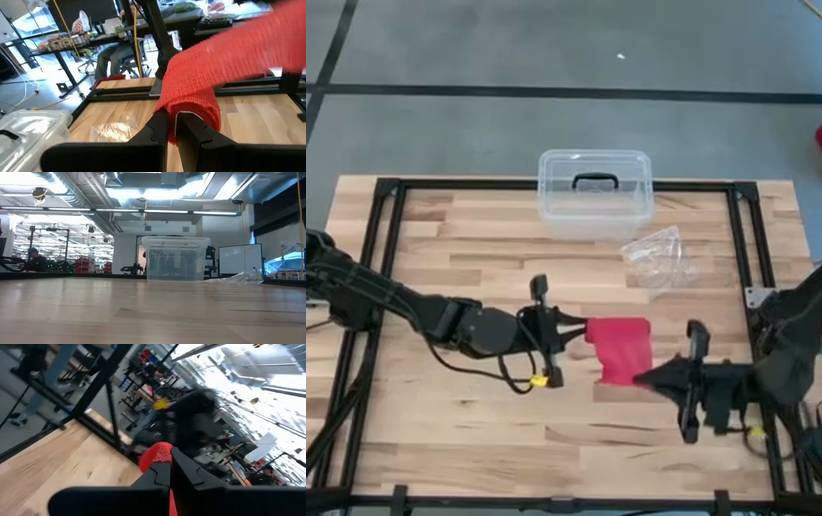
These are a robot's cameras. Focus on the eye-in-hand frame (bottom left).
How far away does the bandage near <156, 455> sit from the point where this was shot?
9.2 centimetres
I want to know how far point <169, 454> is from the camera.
9.0 centimetres
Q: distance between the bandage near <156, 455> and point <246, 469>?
409.5 centimetres
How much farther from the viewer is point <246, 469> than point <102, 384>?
287.6 centimetres
